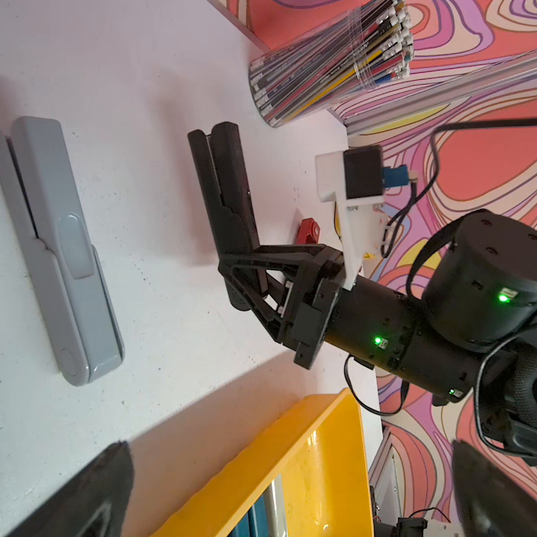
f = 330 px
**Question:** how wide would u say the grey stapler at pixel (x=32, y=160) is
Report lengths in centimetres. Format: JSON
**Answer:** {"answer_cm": 3.7}

